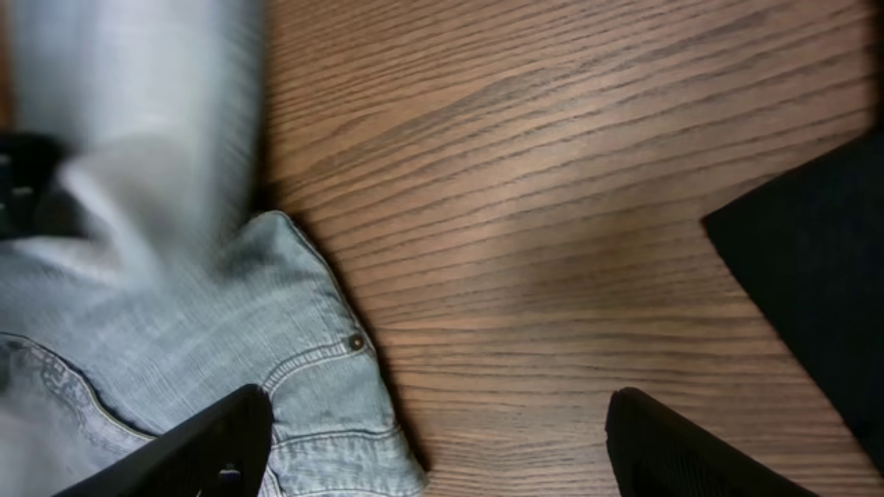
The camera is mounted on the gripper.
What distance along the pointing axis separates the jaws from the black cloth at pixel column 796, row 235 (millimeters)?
104
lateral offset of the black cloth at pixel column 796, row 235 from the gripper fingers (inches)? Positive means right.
+6
